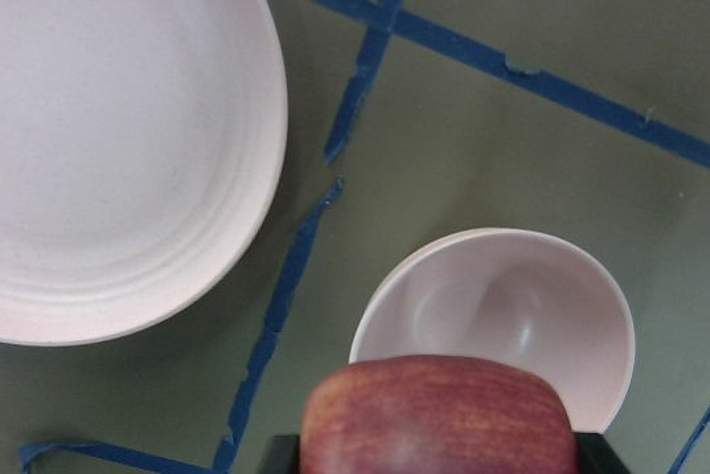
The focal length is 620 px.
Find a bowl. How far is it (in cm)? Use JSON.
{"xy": [518, 298], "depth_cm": 30.3}
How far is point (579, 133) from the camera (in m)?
0.275
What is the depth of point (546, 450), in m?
0.136
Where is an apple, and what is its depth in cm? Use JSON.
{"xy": [439, 470], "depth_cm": 13.1}
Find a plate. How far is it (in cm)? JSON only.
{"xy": [122, 125], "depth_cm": 25.2}
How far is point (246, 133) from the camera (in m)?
0.248
